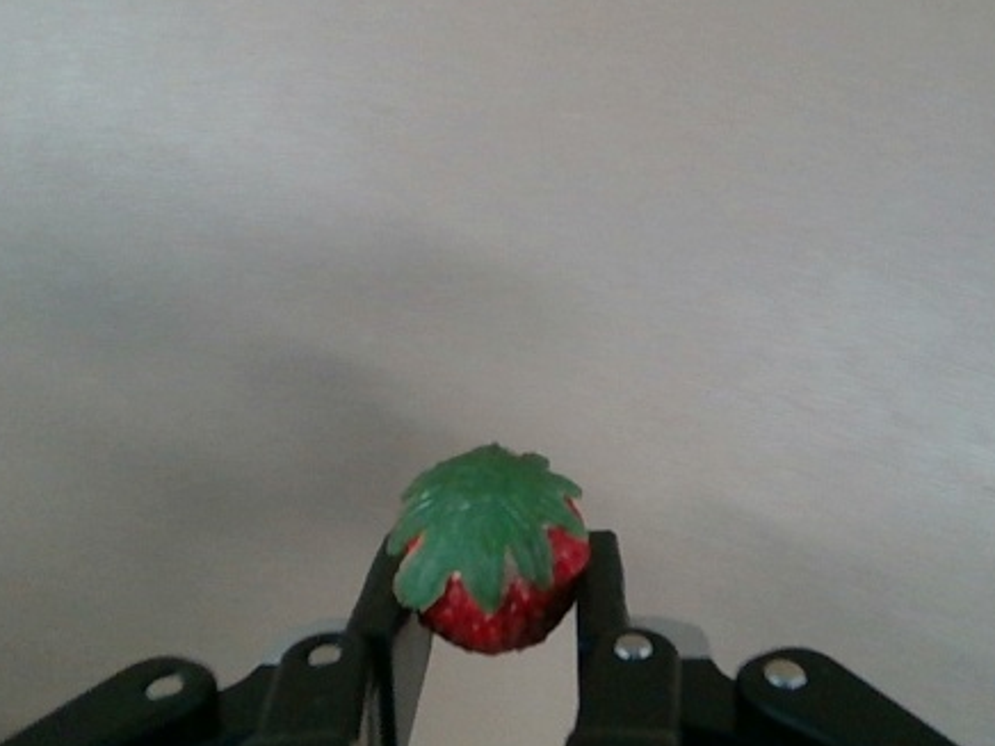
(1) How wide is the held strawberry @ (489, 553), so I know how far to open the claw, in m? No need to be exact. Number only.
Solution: 0.03
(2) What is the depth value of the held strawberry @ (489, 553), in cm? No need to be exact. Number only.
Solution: 14
